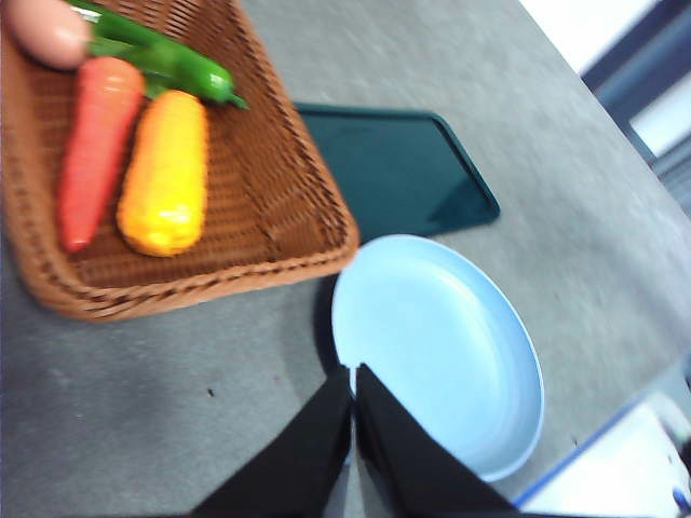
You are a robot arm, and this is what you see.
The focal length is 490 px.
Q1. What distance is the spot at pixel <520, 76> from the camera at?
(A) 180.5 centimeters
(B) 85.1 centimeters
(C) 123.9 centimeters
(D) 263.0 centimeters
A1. B

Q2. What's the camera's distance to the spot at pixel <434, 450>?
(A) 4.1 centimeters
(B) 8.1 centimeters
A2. B

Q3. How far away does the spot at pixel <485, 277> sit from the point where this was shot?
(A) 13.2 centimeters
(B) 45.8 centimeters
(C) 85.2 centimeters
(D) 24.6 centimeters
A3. B

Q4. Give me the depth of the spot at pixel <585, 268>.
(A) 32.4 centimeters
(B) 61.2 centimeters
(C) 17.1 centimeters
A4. B

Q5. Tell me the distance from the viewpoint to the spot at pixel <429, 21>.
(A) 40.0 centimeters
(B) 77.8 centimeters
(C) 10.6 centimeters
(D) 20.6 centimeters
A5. B

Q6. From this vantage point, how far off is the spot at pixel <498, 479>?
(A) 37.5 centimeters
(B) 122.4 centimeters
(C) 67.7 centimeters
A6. A

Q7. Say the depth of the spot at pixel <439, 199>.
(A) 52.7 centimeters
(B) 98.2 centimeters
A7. A

